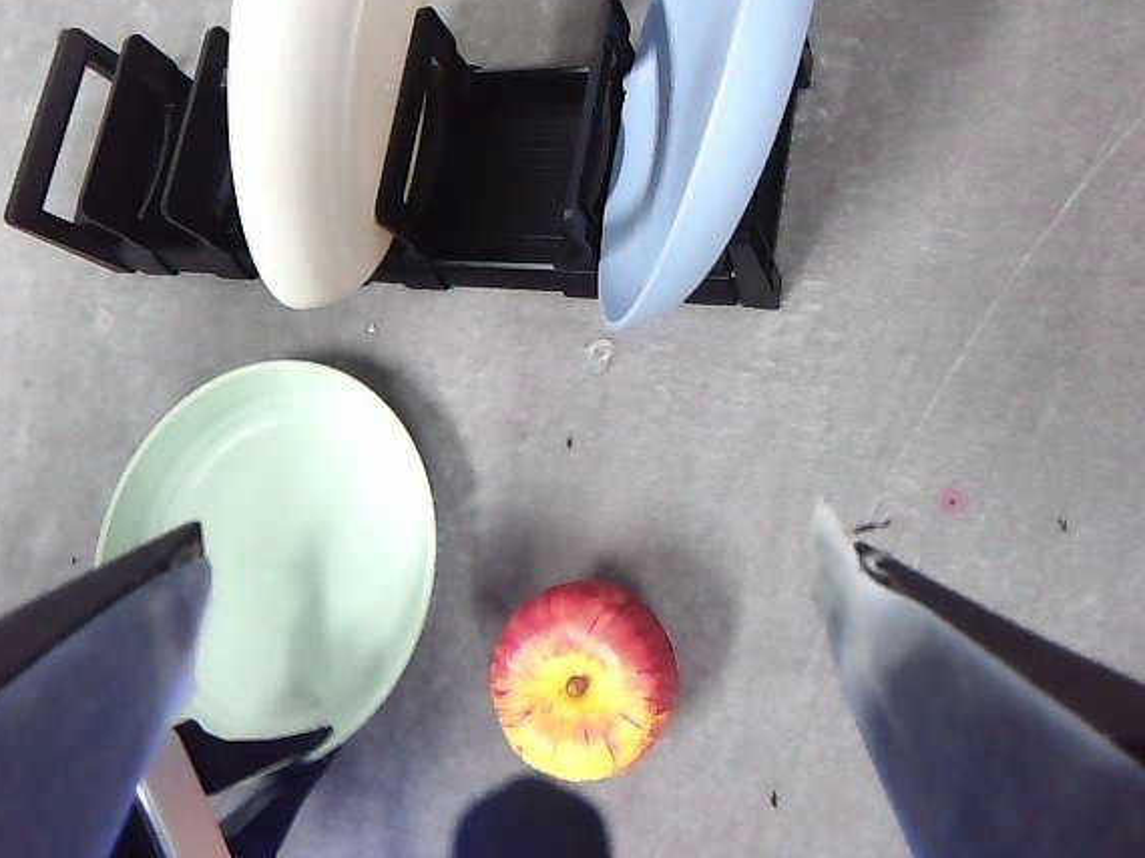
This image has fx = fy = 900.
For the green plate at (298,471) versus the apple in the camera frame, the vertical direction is up.
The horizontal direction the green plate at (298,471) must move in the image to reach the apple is right.
